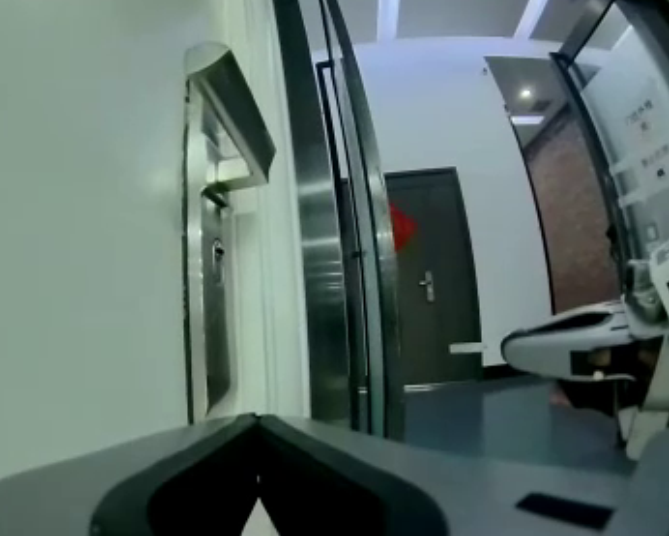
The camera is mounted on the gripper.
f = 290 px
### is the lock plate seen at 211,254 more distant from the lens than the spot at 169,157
Yes

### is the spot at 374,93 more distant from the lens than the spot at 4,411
Yes

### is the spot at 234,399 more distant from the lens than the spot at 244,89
Yes

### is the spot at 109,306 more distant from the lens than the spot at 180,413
No

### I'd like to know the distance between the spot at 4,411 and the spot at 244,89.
distance from the spot at 4,411 to the spot at 244,89 is roughly 0.183 m

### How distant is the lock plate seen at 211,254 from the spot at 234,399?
A string stretched from the spot at 234,399 to the lock plate seen at 211,254 would measure 0.135 m.

